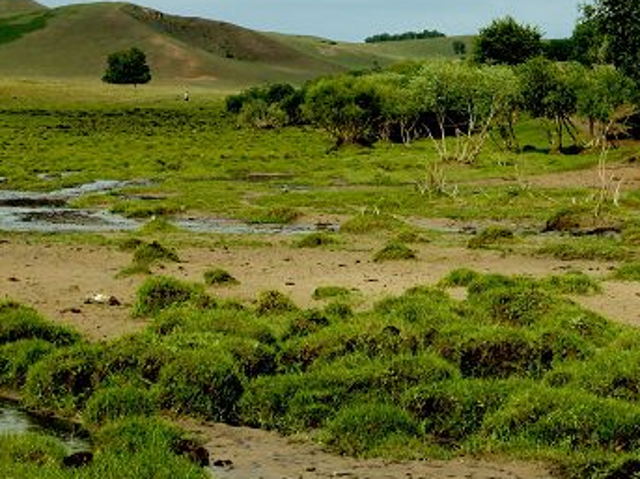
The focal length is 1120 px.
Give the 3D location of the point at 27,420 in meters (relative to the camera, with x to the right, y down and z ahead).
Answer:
(-5.21, 3.23, 21.20)

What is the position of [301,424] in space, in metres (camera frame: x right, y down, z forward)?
(-0.30, 3.29, 20.44)

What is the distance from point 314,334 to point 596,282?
42.8 ft

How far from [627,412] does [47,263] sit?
2801 centimetres

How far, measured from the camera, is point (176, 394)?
2150cm

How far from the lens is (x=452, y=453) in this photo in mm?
18529

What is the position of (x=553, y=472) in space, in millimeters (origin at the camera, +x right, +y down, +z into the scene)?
(3620, 3622, 17299)

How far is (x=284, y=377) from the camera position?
21.9m

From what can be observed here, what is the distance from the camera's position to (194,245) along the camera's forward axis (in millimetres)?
47200

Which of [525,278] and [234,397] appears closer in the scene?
[234,397]

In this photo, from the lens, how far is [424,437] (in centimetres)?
1922

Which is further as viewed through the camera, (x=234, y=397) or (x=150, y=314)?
(x=150, y=314)

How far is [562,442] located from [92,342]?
1209 cm

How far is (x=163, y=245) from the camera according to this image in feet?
153

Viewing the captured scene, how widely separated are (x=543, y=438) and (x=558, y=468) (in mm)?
980

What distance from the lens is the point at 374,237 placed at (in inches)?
1921

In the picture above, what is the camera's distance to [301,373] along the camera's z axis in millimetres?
22209

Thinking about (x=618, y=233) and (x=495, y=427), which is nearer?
(x=495, y=427)

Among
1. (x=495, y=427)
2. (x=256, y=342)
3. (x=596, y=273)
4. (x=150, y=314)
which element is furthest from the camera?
(x=596, y=273)

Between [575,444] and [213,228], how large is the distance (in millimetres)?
39539

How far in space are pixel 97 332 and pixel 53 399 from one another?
19.3 feet

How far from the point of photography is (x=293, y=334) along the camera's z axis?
2546 centimetres

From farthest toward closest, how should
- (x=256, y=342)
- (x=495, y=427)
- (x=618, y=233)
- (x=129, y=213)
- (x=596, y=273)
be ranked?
(x=129, y=213) → (x=618, y=233) → (x=596, y=273) → (x=256, y=342) → (x=495, y=427)
